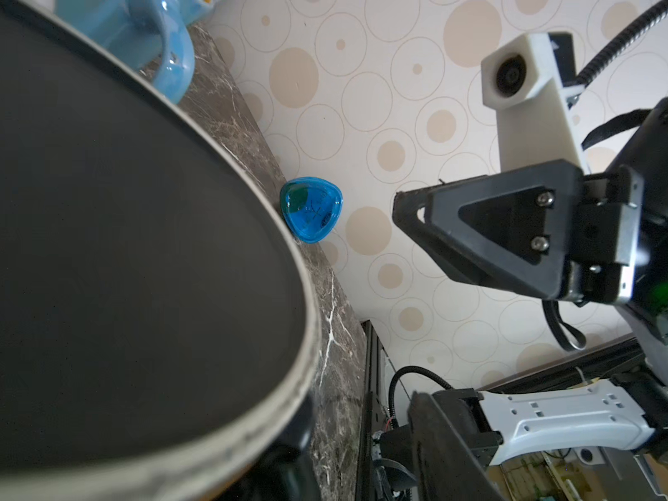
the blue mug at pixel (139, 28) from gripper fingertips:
208 mm
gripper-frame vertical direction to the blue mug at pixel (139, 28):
up
